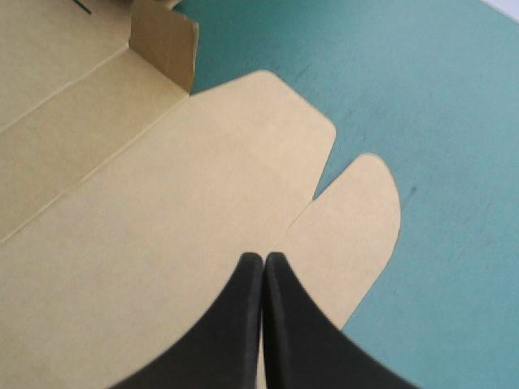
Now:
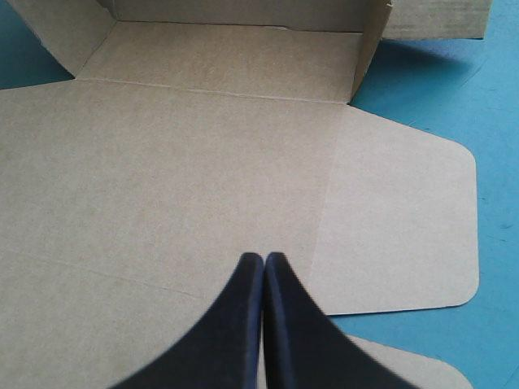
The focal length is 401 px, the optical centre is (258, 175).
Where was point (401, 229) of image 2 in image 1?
hidden
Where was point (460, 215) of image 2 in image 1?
hidden
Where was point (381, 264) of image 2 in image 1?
hidden
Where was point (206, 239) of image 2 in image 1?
[123, 331]
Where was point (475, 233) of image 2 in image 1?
hidden
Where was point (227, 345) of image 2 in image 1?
on the gripper
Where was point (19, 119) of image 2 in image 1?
out of view
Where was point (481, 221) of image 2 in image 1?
hidden
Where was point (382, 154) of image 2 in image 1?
hidden
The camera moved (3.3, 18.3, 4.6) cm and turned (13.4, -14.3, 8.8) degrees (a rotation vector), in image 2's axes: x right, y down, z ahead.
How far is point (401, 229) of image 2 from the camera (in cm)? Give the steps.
Same point in image 1: hidden, so can't triangulate
Depth ≈ 27.1 cm
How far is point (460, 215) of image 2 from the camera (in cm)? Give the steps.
Same point in image 1: hidden, so can't triangulate
Depth ≈ 27.2 cm
